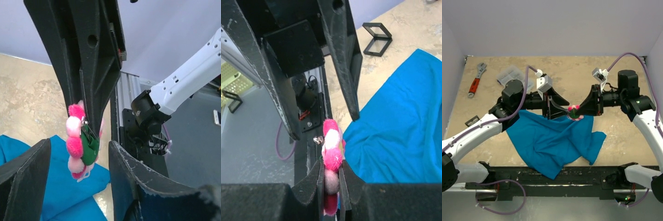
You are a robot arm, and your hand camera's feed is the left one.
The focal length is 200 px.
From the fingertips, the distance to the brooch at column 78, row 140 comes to 7 millimeters.
